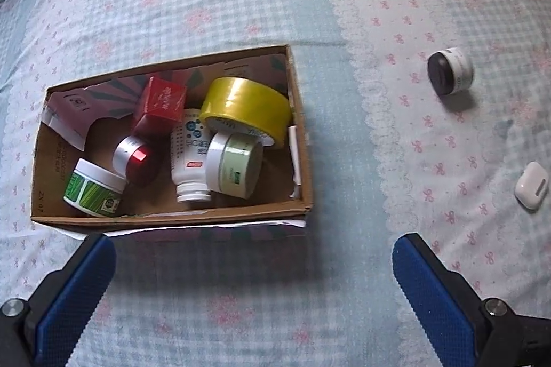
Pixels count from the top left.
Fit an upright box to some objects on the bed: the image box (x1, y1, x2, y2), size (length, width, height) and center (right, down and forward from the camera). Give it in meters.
white jar black lid: [427, 47, 474, 96]; [0.051, 0.047, 0.046]; [0.216, -0.125, 0.342] m

